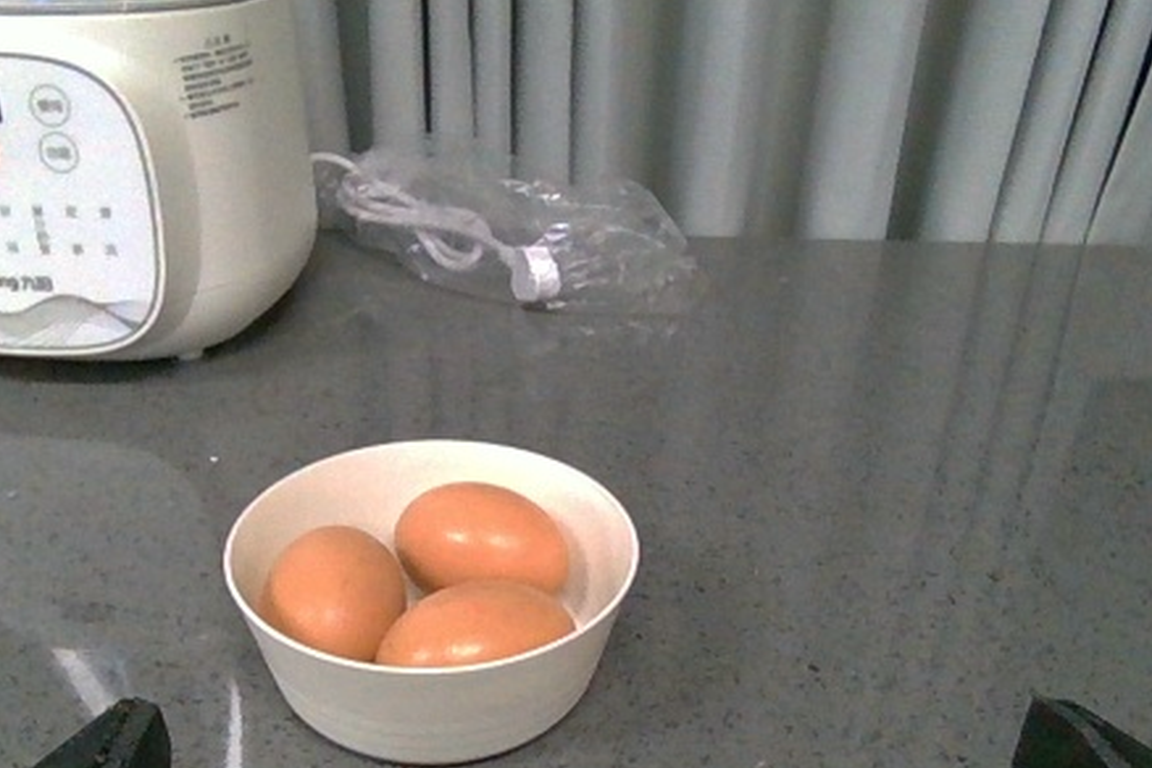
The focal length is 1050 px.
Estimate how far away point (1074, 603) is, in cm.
35.4
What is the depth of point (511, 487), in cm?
34.4
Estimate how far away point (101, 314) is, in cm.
47.1
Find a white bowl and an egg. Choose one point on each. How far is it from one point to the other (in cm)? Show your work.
White bowl: at (469, 711), depth ≈ 26.9 cm
Egg: at (487, 619), depth ≈ 27.8 cm
Offset across the image ≈ 2.3 cm
Depth offset = 27.8 − 26.9 = 0.9 cm
Distance = √(offset across the image² + depth offset²) = √(2.3² + 0.9²) = 2.5 cm
